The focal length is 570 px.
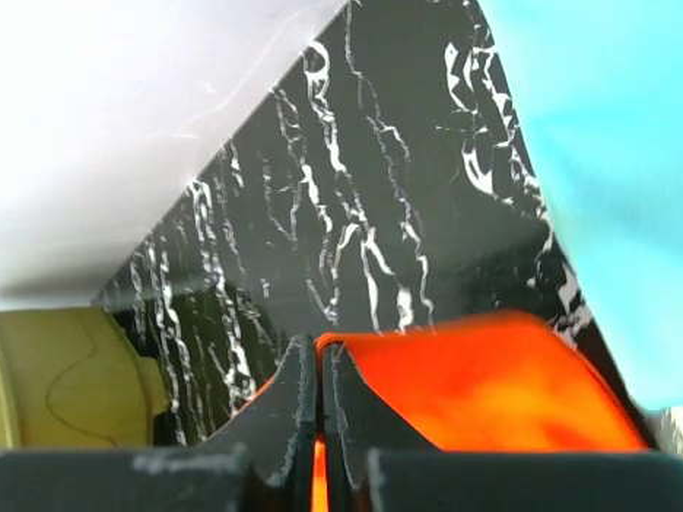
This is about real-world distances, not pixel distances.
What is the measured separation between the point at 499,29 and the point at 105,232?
1.709 feet

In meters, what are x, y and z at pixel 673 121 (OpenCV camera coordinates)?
(0.105, -0.042, 0.183)

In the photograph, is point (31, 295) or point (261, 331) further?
point (31, 295)

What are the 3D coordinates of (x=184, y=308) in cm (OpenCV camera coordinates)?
(-16.5, 5.5, 59.5)

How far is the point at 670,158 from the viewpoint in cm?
18.5

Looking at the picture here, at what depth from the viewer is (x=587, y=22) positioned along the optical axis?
202 mm

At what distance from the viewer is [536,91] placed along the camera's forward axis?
21.9cm

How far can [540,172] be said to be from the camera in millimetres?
221

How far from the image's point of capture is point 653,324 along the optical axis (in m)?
0.194

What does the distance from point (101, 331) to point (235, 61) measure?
1.481 feet

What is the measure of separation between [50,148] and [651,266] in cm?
40.3

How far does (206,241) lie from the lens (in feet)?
1.761

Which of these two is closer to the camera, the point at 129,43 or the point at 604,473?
the point at 604,473

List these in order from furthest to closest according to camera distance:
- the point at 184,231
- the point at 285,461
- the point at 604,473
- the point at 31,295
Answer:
the point at 31,295
the point at 184,231
the point at 285,461
the point at 604,473

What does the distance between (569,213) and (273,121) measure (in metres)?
0.264

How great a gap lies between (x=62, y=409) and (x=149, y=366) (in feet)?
0.364

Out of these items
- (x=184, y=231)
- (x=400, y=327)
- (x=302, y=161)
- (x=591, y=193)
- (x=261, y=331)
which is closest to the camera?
(x=591, y=193)

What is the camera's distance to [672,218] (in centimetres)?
18.6

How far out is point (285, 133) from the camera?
413 millimetres

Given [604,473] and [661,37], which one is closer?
[604,473]

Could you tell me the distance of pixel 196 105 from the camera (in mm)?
419

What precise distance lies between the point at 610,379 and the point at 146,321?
587 mm

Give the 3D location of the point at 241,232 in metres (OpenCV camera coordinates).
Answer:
(-0.084, -0.019, 0.477)
